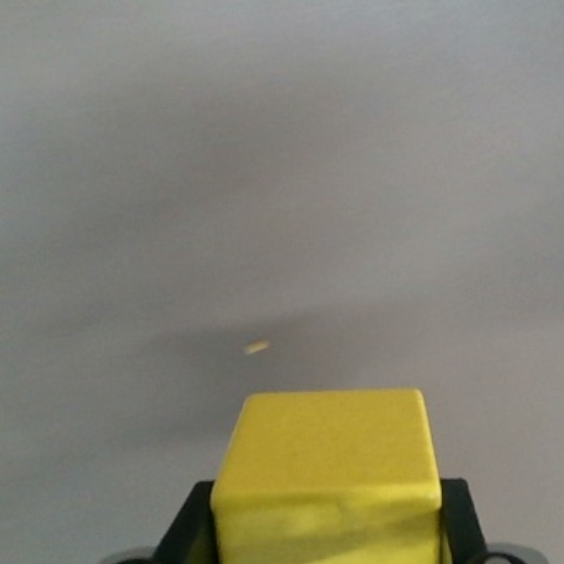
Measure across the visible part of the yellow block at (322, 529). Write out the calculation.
True size: about 5.0 cm
Opposite edges: (215, 535), (443, 524)
Size in the image = sqrt((443 - 215)^2 + (535 - 524)^2) = 228 px
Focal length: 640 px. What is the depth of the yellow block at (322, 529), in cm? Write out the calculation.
Depth = focal length * true size / size in the image = 640 * 5.0 / 228 = 14.0 cm
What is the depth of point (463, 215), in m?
0.280
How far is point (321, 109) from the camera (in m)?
0.258
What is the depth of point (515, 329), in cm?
30.3
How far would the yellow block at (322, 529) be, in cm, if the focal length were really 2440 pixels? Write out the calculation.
Depth = focal length * true size / size in the image = 2440 * 5.0 / 228 = 53.5 cm
